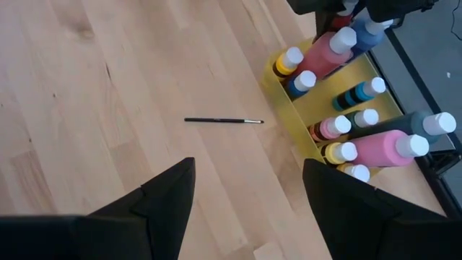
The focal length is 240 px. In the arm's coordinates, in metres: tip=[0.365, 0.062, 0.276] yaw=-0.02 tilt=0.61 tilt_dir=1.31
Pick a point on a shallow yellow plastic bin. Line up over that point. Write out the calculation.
Shallow yellow plastic bin: at (341, 82)
Where the gripper would land: (207, 178)
Gap right in the image ≈ 0.270 m
Gap up in the image ≈ 0.193 m
Image right, in the arm's axes = (cos(yaw), sin(yaw)) = (cos(-0.02), sin(-0.02)) = (1.000, -0.020)
Image up, in the arm's axes = (-sin(yaw), cos(yaw)) = (0.020, 1.000)
Move = gap right * image right + gap up * image up = 0.270 * (1.000, -0.020) + 0.193 * (0.020, 1.000) = (0.274, 0.188) m
Target = tip + move = (0.365, 0.062) + (0.274, 0.188) = (0.639, 0.250) m
Length of the move = sqrt(0.274^2 + 0.188^2) = 0.332 m
Lined up before the move (within 0.02 m)? 0.332 >= 0.02, so no
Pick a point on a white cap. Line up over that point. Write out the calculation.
White cap: at (440, 123)
Where the gripper would land: (207, 178)
Gap right in the image ≈ 0.293 m
Gap up in the image ≈ 0.068 m
Image right, in the arm's axes = (cos(yaw), sin(yaw)) = (cos(-0.02), sin(-0.02)) = (1.000, -0.020)
Image up, in the arm's axes = (-sin(yaw), cos(yaw)) = (0.020, 1.000)
Move = gap right * image right + gap up * image up = 0.293 * (1.000, -0.020) + 0.068 * (0.020, 1.000) = (0.294, 0.062) m
Target = tip + move = (0.365, 0.062) + (0.294, 0.062) = (0.659, 0.124) m
Length of the move = sqrt(0.294^2 + 0.062^2) = 0.300 m
Lined up before the move (within 0.02 m)? 0.300 >= 0.02, so no
